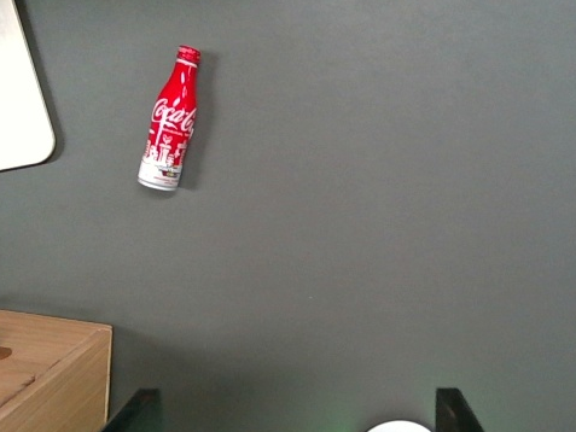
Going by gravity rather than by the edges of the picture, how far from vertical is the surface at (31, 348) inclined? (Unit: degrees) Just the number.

1

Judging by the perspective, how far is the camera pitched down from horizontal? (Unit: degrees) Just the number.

80

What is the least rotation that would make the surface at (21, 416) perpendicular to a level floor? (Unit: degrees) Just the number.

2

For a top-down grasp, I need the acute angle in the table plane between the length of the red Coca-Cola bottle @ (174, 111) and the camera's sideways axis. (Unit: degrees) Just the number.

74

